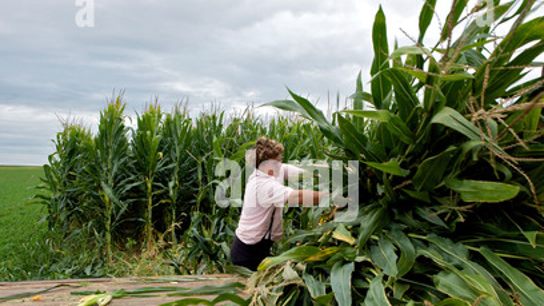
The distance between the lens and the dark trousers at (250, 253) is 3.65 metres.
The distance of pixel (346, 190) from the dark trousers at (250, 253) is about 1.37 metres.
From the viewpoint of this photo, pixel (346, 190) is 2.59 metres away.
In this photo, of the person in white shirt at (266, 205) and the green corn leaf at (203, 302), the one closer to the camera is the green corn leaf.
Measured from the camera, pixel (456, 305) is 1.83 metres away.
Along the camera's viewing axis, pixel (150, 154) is 5.46 metres out.
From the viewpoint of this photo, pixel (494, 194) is 1.94 metres away.
